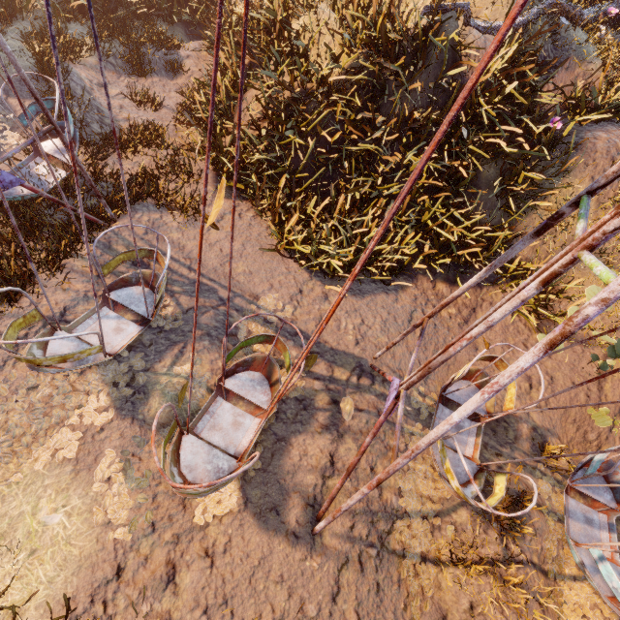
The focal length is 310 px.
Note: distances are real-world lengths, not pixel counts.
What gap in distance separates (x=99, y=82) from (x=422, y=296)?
1163cm

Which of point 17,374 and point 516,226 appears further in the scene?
point 516,226

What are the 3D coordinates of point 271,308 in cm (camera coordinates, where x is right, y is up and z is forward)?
(-77, 3, 627)

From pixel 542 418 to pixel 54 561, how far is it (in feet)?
28.3

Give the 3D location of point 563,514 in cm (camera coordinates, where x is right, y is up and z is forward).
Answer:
(457, -370, 559)

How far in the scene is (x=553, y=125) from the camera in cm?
743

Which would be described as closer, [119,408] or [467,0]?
[119,408]

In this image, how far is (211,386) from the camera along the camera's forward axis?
17.4 feet

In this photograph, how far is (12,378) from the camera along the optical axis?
172 inches

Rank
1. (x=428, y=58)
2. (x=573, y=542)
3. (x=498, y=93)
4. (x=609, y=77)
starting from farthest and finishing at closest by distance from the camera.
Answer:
(x=609, y=77) → (x=498, y=93) → (x=428, y=58) → (x=573, y=542)

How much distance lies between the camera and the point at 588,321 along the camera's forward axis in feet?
5.32

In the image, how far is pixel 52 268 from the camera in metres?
5.38

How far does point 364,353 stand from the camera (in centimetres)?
613

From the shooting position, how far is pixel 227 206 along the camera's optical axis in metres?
7.64

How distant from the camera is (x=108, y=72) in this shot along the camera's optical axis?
32.9 ft

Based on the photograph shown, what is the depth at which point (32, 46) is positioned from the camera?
345 inches

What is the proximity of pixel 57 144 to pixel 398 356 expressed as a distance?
838 cm

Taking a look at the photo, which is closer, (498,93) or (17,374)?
(17,374)

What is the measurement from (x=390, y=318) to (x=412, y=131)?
439cm

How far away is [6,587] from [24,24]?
1461 centimetres

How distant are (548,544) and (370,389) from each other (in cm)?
373

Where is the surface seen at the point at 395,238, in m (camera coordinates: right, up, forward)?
(1.99, 1.65, 7.20)

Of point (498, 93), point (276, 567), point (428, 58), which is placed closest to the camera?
point (276, 567)
